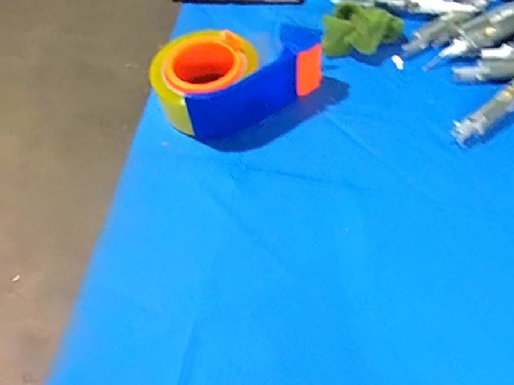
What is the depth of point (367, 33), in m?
0.436
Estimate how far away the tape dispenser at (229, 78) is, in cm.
42.3
